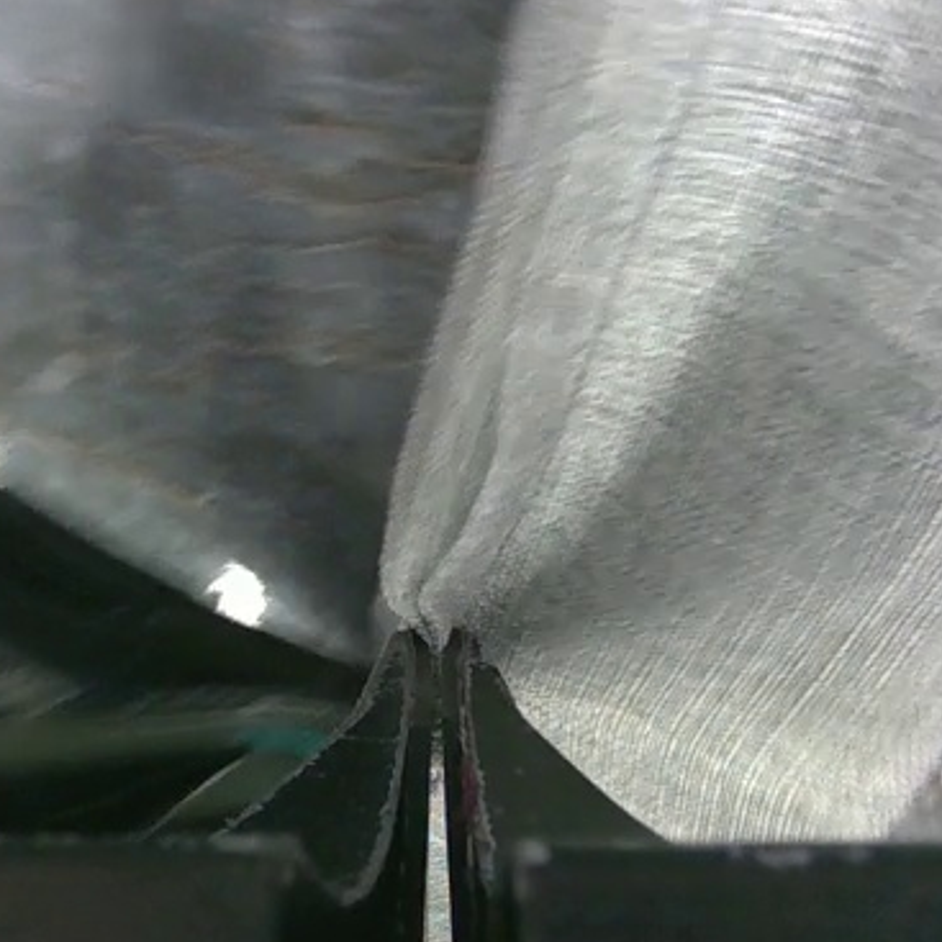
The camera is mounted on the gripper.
> For the next grasp on the cloth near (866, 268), shift left or shift right? Reply in plain English.
Aligning the TCP with the cloth requires a shift to the right.
> How far forward must the end effector still travel before its fingertips draw even with the cloth? Reply in plain English.
In the gripper's forward direction, the gap from the tips to the cloth measures 0.9 in.
